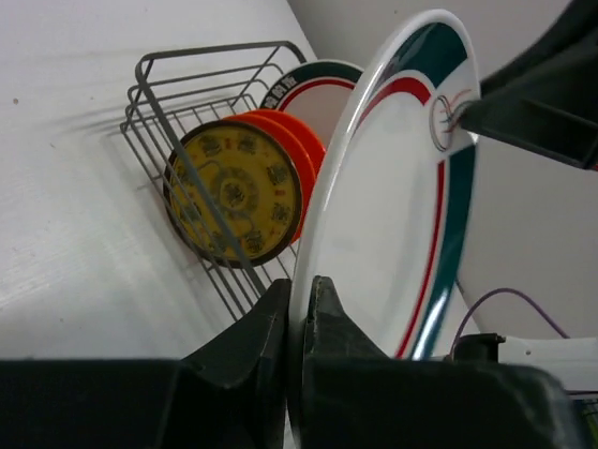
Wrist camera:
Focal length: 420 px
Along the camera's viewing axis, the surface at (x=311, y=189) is 0.412 m out.
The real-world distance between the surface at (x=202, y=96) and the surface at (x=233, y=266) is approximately 0.235 m.
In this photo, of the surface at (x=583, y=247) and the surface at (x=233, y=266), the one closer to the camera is the surface at (x=233, y=266).
